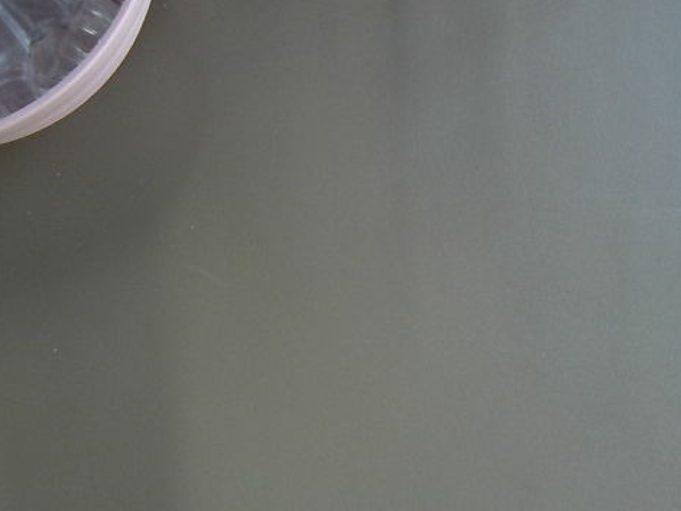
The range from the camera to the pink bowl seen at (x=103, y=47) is 10in.
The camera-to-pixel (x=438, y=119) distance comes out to 14in.
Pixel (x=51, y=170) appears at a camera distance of 13in.
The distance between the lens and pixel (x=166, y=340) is 13in.
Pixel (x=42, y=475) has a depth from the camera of 13in.
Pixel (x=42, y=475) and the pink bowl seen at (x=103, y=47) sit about 8in from each other.
